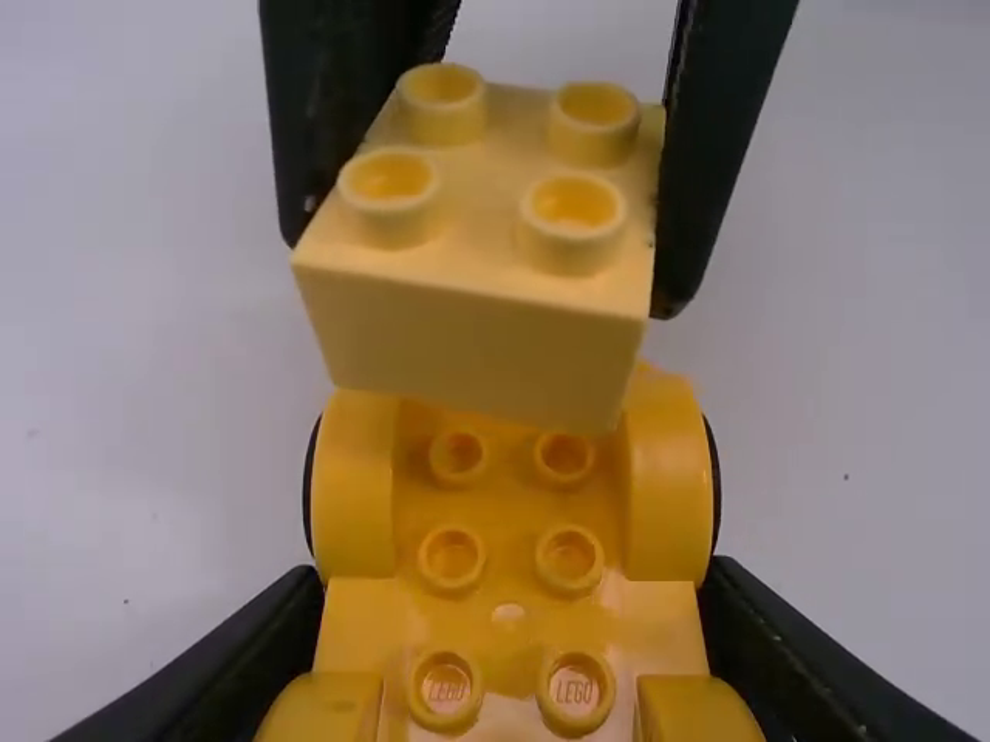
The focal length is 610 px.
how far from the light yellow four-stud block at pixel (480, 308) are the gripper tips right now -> That's about 2.3 inches.
